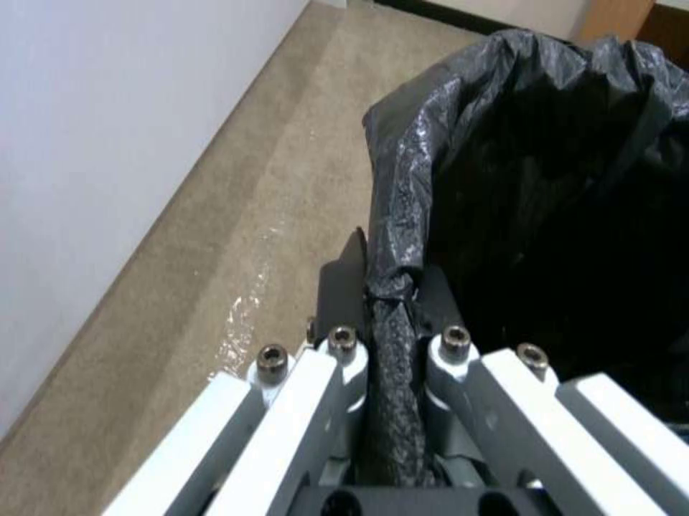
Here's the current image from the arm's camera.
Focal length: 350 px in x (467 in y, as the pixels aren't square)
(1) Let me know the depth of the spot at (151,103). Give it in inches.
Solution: The depth is 24.1 inches.
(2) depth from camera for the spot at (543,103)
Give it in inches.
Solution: Somewhere near 5.9 inches.
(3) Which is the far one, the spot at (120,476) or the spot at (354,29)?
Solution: The spot at (354,29) is further away.
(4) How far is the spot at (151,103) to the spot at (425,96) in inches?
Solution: approx 24.8 inches
